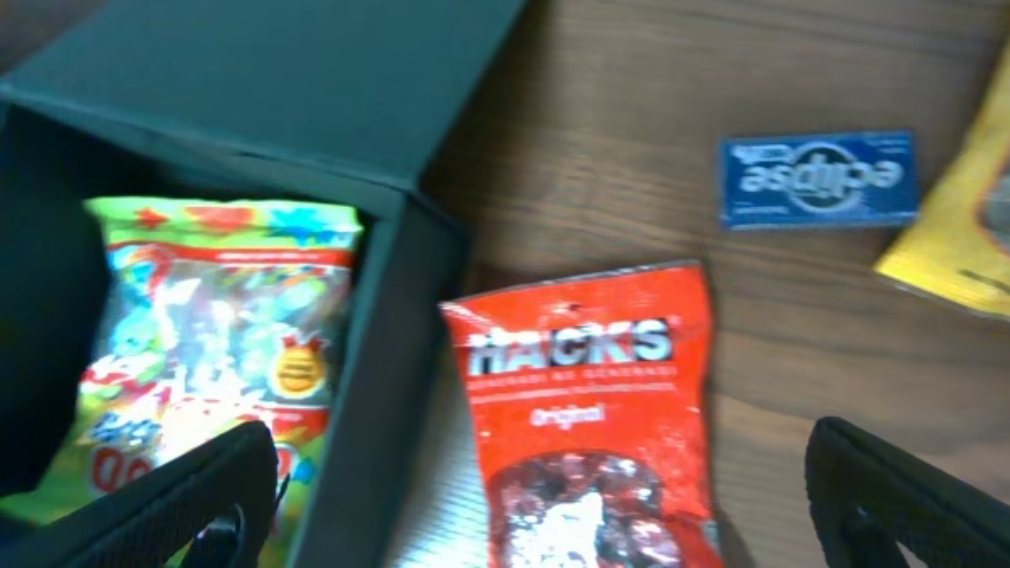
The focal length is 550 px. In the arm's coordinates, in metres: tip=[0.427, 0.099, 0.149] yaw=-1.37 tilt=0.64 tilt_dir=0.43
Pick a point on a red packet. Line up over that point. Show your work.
Red packet: pixel (578, 417)
Going straight down, the gripper lands at: (586, 411)
Gap right in the picture ≈ -0.003 m
Gap up in the picture ≈ -0.003 m
Picture right, in the arm's axes = (cos(yaw), sin(yaw)) = (cos(-1.37), sin(-1.37)) = (0.199, -0.980)
Picture up, in the arm's axes = (-sin(yaw), cos(yaw)) = (0.980, 0.199)
Move = gap right × picture right + gap up × picture up = -0.003 × (0.199, -0.980) + (-0.003) × (0.980, 0.199) = (-0.004, 0.002) m
New position = tip + move = (0.427, 0.099) + (-0.004, 0.002) = (0.423, 0.101) m
Length of the move = √((-0.004)² + 0.002²) = 0.004 m
Lined up to begin with (within 0.02 m)? 0.004 < 0.02, so yes
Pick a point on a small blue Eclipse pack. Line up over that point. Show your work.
Small blue Eclipse pack: pixel (820, 177)
Going straight down, the gripper lands at: (586, 411)
Gap right in the picture ≈ 0.098 m
Gap up in the picture ≈ 0.095 m
Picture right, in the arm's axes = (cos(yaw), sin(yaw)) = (cos(-1.37), sin(-1.37)) = (0.199, -0.980)
Picture up, in the arm's axes = (-sin(yaw), cos(yaw)) = (0.980, 0.199)
Move = gap right × picture right + gap up × picture up = 0.098 × (0.199, -0.980) + 0.095 × (0.980, 0.199) = (0.113, -0.077) m
New position = tip + move = (0.427, 0.099) + (0.113, -0.077) = (0.540, 0.022) m
Length of the move = √(0.113² + (-0.077)²) = 0.137 m
Lined up to begin with (within 0.02 m)? 0.137 ≥ 0.02, so no
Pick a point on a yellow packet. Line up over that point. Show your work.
Yellow packet: pixel (1009, 182)
Going straight down, the gripper lands at: (586, 411)
Gap right in the picture ≈ 0.165 m
Gap up in the picture ≈ 0.090 m
Picture right, in the arm's axes = (cos(yaw), sin(yaw)) = (cos(-1.37), sin(-1.37)) = (0.199, -0.980)
Picture up, in the arm's axes = (-sin(yaw), cos(yaw)) = (0.980, 0.199)
Move = gap right × picture right + gap up × picture up = 0.165 × (0.199, -0.980) + 0.090 × (0.980, 0.199) = (0.121, -0.144) m
New position = tip + move = (0.427, 0.099) + (0.121, -0.144) = (0.548, -0.045) m
Length of the move = √(0.121² + (-0.144)²) = 0.188 m
Lined up to begin with (within 0.02 m)? 0.188 ≥ 0.02, so no
